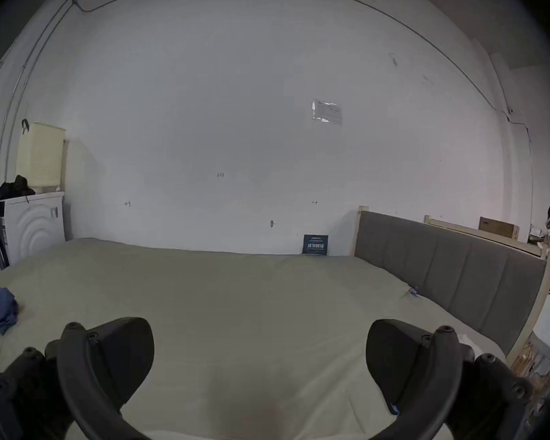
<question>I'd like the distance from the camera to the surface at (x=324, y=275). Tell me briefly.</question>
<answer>Its depth is about 865 millimeters.</answer>
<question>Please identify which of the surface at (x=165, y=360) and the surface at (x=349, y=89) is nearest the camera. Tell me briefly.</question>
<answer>The surface at (x=165, y=360) is nearer.</answer>
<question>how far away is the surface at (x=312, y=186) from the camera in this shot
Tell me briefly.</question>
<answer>Estimated at 1216 millimeters.</answer>
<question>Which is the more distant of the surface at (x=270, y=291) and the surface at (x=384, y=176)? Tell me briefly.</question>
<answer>My answer is the surface at (x=384, y=176).</answer>
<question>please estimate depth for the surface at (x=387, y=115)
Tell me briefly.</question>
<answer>It's 1239 millimeters away.</answer>
